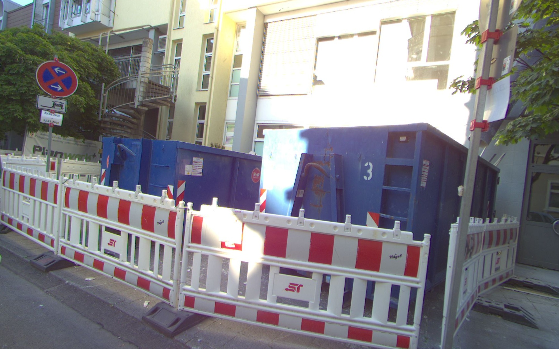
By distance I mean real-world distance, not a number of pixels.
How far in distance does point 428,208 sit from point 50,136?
1143cm

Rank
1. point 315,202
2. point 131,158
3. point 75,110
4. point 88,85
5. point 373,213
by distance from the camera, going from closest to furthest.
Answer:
point 373,213 < point 315,202 < point 131,158 < point 75,110 < point 88,85

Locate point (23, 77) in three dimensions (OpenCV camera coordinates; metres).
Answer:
(-7.37, -2.69, 8.52)

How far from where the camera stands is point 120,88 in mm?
12129

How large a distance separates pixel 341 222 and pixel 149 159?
3.29m

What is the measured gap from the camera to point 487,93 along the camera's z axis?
169cm

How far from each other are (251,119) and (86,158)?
6723 mm

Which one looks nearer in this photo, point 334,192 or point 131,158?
point 334,192

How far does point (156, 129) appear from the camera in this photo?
13573mm

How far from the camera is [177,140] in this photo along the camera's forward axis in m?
13.2

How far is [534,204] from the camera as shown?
23.9 feet

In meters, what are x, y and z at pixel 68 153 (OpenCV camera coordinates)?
(-7.64, -0.72, 10.68)

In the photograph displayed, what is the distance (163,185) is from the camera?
4.63 meters

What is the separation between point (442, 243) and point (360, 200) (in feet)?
4.88

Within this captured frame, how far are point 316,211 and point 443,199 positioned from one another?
5.33 ft

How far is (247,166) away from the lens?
586cm

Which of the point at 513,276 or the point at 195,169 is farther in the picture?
the point at 513,276

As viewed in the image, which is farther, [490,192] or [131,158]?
[490,192]

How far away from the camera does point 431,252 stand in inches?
145

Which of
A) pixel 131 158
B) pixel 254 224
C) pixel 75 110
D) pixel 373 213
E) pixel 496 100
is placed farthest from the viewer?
pixel 75 110

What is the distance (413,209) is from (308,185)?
1372mm

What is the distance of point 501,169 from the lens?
297 inches

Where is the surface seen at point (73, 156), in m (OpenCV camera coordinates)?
(-7.64, -0.63, 10.95)
